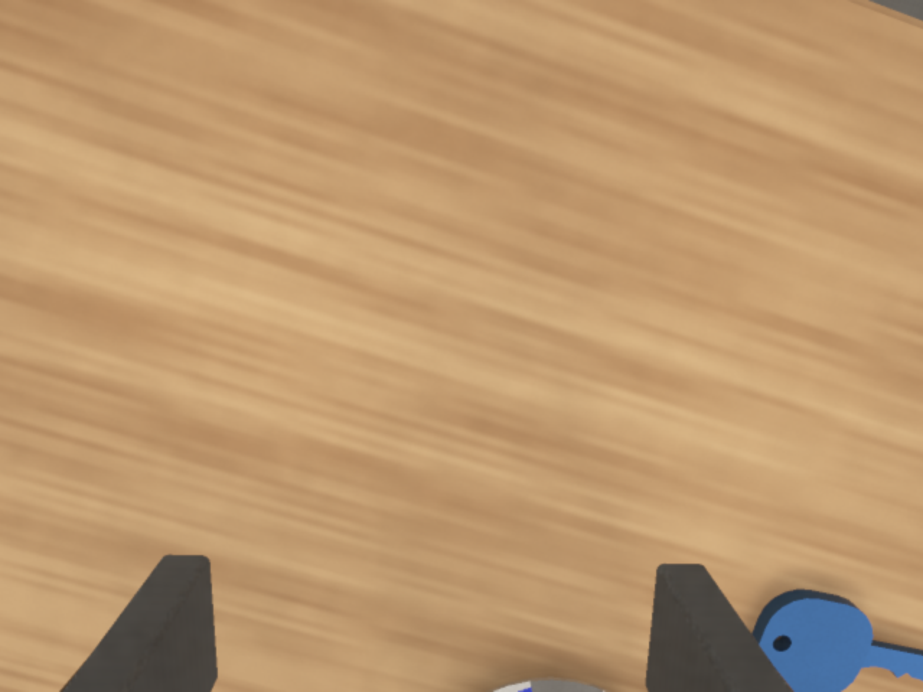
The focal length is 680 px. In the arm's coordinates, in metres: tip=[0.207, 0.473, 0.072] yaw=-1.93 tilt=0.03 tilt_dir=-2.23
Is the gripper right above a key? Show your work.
Key: pixel (829, 643)
Spot straight below the gripper: (429, 498)
Gap right in the image ≈ 0.084 m
Gap up in the image ≈ -0.031 m
Image right, in the arm's axes = (cos(yaw), sin(yaw)) = (cos(-1.93), sin(-1.93)) = (-0.352, -0.936)
Image up, in the arm's axes = (-sin(yaw), cos(yaw)) = (0.936, -0.352)
Move = gap right · image right + gap up · image up = 0.084 · (-0.352, -0.936) + (-0.031) · (0.936, -0.352) = (-0.059, -0.068) m
Target = tip + move = (0.207, 0.473) + (-0.059, -0.068) = (0.148, 0.405) m
Distance to move = √((-0.059)² + (-0.068)²) = 0.090 m
Lined up (within 0.02 m)? 0.090 ≥ 0.02, so no
